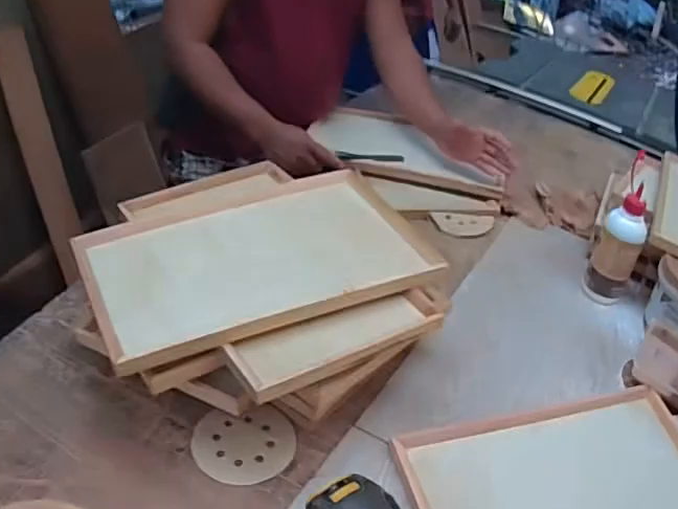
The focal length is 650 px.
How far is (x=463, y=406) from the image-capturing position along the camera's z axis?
78.2 cm

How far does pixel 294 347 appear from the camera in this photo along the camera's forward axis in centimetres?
67.4

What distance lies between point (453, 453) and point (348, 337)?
0.622 ft

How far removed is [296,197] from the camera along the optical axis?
84.9 centimetres

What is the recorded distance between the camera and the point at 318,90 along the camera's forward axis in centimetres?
128.6

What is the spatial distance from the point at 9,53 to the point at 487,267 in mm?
1414

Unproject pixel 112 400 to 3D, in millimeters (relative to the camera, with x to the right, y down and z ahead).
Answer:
(-281, 174, 750)

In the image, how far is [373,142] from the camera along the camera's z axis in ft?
4.04

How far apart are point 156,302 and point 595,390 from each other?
0.59 metres

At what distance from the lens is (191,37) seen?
3.670 feet

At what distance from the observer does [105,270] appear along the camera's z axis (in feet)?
2.31

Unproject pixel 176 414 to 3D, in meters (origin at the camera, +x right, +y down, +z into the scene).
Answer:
(-0.197, 0.191, 0.747)

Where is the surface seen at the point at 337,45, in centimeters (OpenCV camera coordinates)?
(0.3, -43.4, 128.8)

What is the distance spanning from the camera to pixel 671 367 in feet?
2.77

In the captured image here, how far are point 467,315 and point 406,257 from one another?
0.21m

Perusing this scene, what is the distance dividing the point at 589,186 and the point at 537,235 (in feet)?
0.88

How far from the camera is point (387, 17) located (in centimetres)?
124.6
